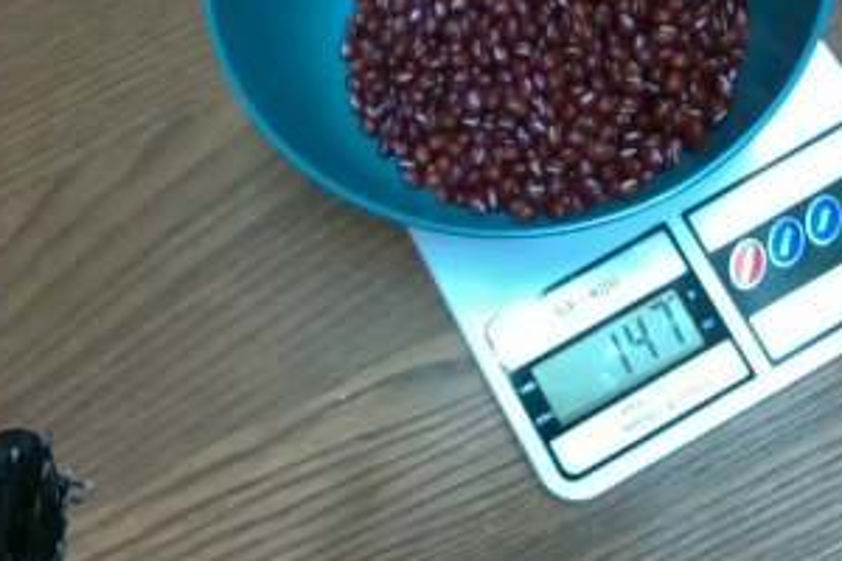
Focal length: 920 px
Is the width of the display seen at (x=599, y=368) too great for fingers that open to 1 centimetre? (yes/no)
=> yes
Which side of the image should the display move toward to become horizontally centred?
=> left
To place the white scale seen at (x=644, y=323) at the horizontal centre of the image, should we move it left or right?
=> left
